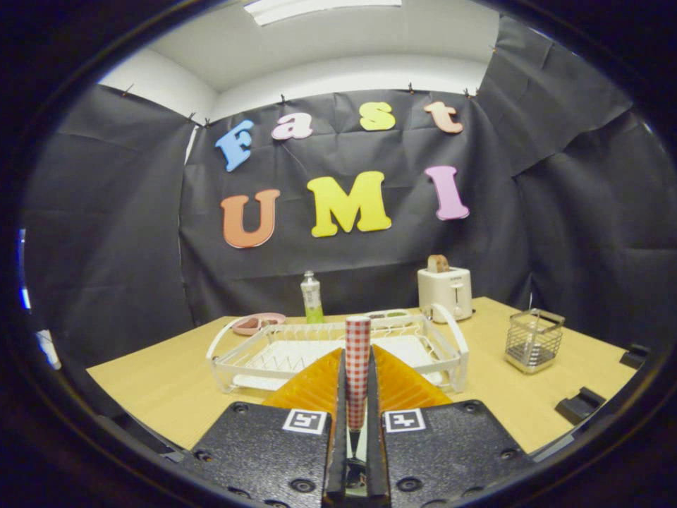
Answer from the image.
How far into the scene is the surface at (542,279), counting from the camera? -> 725 millimeters
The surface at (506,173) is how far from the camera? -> 881 millimeters
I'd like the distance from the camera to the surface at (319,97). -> 1056 millimeters
